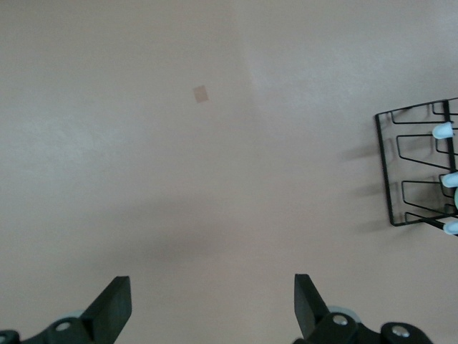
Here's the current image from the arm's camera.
**Question:** What is the projected distance from the fingertips to the holder along the approach direction, in centimetres? No need to be exact. Answer in a sentence.
**Answer:** Measured along the approach axis, the fingertips are short of the holder by 23 cm.

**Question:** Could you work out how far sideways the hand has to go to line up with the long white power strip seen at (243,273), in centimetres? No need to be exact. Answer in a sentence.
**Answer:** I can't find the long white power strip in this picture.

